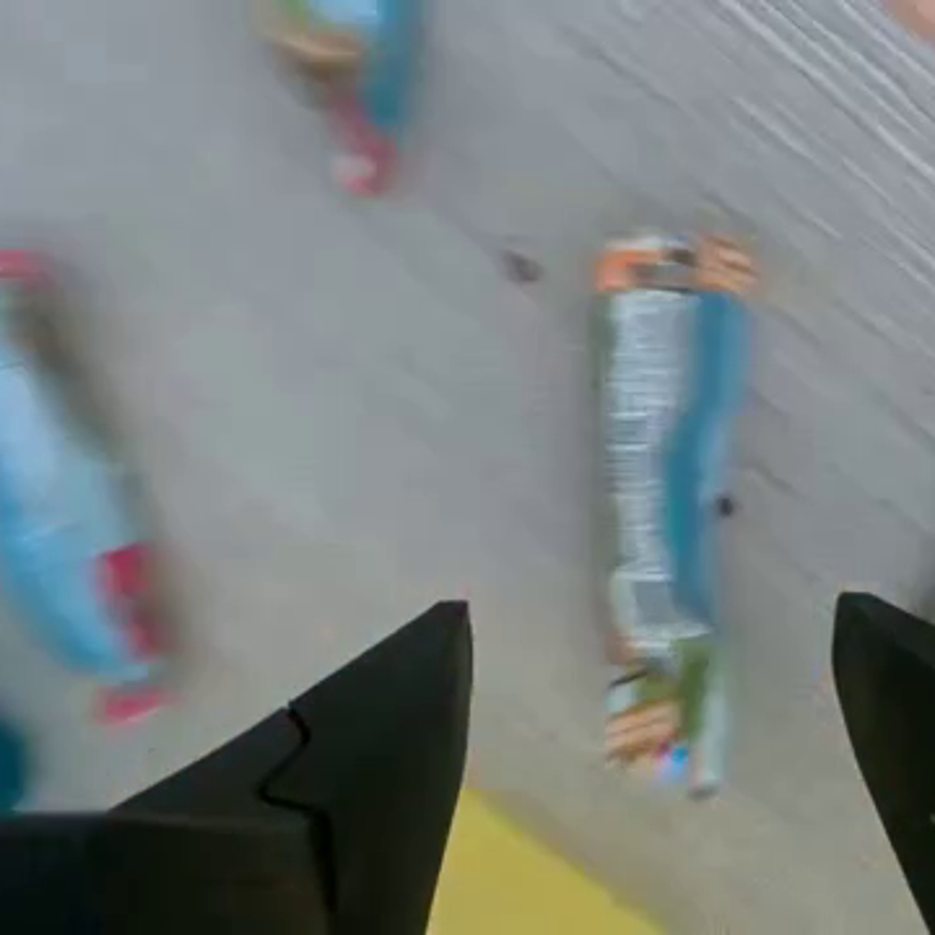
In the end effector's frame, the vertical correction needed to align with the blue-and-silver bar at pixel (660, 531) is 1.4 inches down.
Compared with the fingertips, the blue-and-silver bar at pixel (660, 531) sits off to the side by 0.5 inches right.
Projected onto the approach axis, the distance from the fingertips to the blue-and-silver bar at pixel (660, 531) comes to 4.2 inches.
